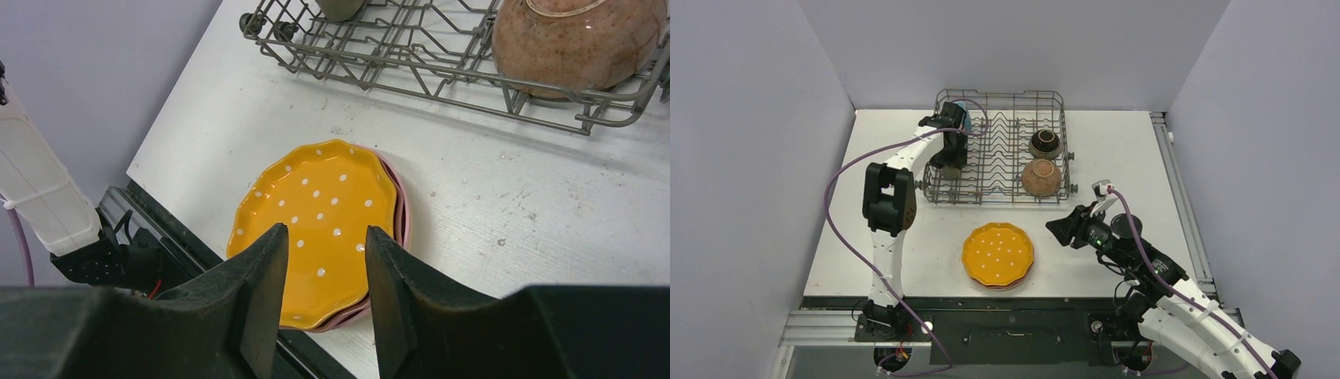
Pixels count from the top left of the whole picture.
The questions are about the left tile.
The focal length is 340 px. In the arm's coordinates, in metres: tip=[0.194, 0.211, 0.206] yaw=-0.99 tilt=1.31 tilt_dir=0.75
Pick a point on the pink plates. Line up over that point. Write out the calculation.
Pink plates: at (401, 207)
Where the gripper would land: (449, 282)
Gap right in the image: about -0.022 m
Gap up in the image: about 0.062 m
Image right, in the arm's axes = (cos(yaw), sin(yaw)) = (cos(-0.99), sin(-0.99)) = (0.549, -0.836)
Image up, in the arm's axes = (-sin(yaw), cos(yaw)) = (0.836, 0.549)
Move = gap right * image right + gap up * image up = -0.022 * (0.549, -0.836) + 0.062 * (0.836, 0.549) = (0.040, 0.052) m
Goal = tip + move = (0.194, 0.211) + (0.040, 0.052) = (0.234, 0.263) m
Distance to move = sqrt(0.040^2 + 0.052^2) = 0.066 m
Lined up before the move (within 0.02 m)? 0.066 >= 0.02, so no
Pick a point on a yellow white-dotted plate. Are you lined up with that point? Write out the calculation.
Yellow white-dotted plate: at (317, 213)
Where the gripper would land: (449, 282)
Gap right in the image: about -0.114 m
Gap up in the image: about 0.072 m
Image right, in the arm's axes = (cos(yaw), sin(yaw)) = (cos(-0.99), sin(-0.99)) = (0.549, -0.836)
Image up, in the arm's axes = (-sin(yaw), cos(yaw)) = (0.836, 0.549)
Move = gap right * image right + gap up * image up = -0.114 * (0.549, -0.836) + 0.072 * (0.836, 0.549) = (-0.002, 0.135) m
Goal = tip + move = (0.194, 0.211) + (-0.002, 0.135) = (0.192, 0.346) m
Distance to move = sqrt((-0.002)^2 + 0.135^2) = 0.135 m
Lined up (within 0.02 m)? 0.135 >= 0.02, so no
